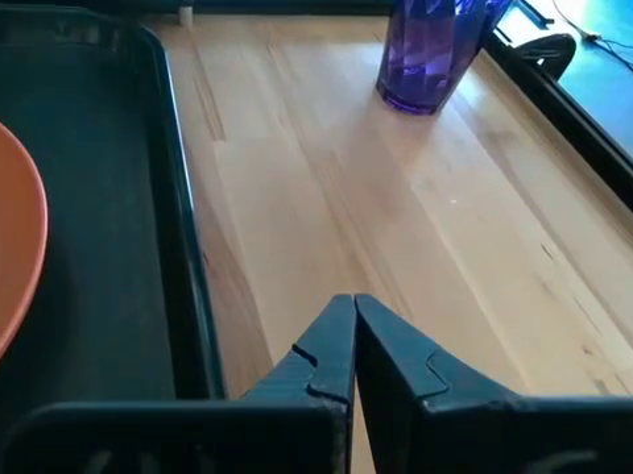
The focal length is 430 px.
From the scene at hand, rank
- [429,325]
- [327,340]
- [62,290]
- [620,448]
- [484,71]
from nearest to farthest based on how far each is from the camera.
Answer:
1. [620,448]
2. [327,340]
3. [62,290]
4. [429,325]
5. [484,71]

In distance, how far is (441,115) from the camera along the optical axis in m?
0.384

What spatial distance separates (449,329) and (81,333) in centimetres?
19.9

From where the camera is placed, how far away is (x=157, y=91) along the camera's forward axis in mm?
305

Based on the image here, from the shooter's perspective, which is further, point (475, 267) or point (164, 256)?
point (475, 267)

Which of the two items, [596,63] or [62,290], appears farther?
[596,63]

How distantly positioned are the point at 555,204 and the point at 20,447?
376 mm

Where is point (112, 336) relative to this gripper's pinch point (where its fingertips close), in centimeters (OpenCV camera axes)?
(-11.1, 3.0, 10.3)

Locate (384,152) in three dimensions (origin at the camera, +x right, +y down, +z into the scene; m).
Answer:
(0.053, -0.066, 0.339)

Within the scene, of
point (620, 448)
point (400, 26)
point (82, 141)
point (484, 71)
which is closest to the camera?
point (620, 448)

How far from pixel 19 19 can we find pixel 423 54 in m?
0.314

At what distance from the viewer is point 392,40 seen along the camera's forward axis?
35.5cm

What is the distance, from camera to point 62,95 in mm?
303

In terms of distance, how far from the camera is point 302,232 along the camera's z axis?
276mm

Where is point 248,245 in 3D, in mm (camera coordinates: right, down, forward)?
(-41, 5, 262)

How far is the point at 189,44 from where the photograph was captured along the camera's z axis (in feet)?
1.230

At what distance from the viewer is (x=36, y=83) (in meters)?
0.305

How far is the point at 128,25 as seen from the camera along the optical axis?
33.8 centimetres

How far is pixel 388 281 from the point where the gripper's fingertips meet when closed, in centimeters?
16.1

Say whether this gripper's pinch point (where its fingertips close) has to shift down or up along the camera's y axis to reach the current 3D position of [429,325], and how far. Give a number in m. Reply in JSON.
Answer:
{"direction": "down", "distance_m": 0.033}

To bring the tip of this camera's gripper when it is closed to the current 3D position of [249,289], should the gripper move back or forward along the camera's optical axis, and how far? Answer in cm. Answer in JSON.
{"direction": "forward", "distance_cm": 13.6}

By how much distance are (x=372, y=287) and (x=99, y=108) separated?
0.744ft

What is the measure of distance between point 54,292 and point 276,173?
15.3cm

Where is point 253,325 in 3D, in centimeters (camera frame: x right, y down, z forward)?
(-3.4, 4.8, 23.2)

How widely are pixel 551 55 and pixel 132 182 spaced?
1.425 ft

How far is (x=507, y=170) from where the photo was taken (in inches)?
13.97

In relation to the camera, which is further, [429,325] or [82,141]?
[82,141]
